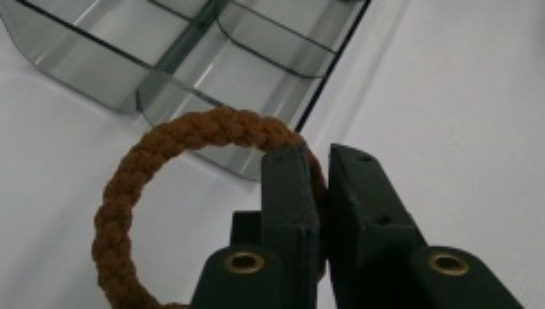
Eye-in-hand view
* **more remote of pixel [476, 198] and pixel [132, 287]:** pixel [476, 198]
* **nearer the camera, pixel [293, 171] or pixel [322, 5]:** pixel [293, 171]
* **farther of pixel [450, 180] and pixel [43, 39]:** pixel [450, 180]
* **estimated depth of pixel [378, 258] (millimetres):** 77
* **real distance pixel [43, 39] to pixel [476, 198] (millimetres):** 195
* **pixel [293, 171] to pixel [378, 258] dist (millimetres):** 25
